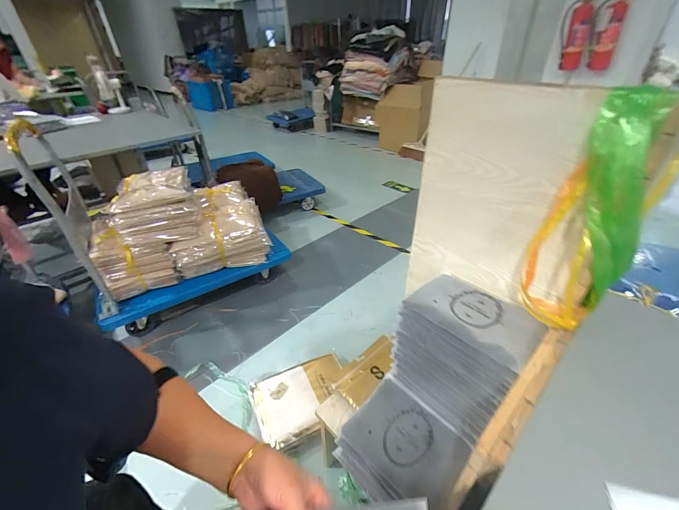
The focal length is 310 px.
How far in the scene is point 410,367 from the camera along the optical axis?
65.6 centimetres

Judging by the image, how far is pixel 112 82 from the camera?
1726 millimetres

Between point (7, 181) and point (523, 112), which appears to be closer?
point (523, 112)

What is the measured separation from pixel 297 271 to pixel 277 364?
55.6cm

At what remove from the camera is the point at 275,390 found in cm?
107.7

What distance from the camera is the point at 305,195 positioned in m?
2.135

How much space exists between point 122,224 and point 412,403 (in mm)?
1144

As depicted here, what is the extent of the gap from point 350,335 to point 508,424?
1.022 metres

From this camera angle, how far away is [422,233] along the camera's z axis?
2.301ft

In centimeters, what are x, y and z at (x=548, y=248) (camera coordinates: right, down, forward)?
(34.6, -1.1, 50.7)

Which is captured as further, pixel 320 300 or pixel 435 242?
pixel 320 300

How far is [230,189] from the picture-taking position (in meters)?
1.563

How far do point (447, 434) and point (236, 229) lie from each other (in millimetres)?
1106

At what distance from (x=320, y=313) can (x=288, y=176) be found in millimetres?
1263

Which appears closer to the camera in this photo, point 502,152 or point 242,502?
point 242,502

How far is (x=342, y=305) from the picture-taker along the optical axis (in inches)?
59.41

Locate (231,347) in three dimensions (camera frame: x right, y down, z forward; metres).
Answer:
(-0.458, 0.392, 1.301)

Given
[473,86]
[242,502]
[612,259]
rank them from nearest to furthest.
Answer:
1. [242,502]
2. [612,259]
3. [473,86]

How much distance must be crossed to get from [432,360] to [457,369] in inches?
2.22

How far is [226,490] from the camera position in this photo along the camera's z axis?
1.120 ft

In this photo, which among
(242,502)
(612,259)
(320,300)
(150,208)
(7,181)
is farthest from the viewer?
(7,181)

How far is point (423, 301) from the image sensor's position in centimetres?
57.3

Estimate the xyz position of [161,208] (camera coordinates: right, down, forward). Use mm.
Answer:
(-669, -176, 1152)
